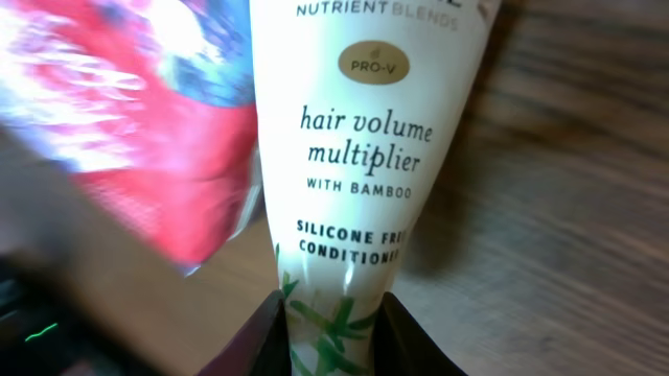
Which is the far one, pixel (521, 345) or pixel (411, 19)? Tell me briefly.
pixel (521, 345)
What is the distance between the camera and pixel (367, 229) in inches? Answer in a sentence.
It's roughly 3.0 in from the lens.
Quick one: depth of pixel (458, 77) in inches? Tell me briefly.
About 3.1 in.
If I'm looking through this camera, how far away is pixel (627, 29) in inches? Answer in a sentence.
Its depth is about 3.4 in.
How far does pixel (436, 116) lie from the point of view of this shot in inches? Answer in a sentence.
Pixel (436, 116) sits about 3.0 in away.
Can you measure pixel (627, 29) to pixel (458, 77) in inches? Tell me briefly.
Around 2.0 in, point to point.
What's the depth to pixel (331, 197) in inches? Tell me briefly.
About 2.9 in from the camera.
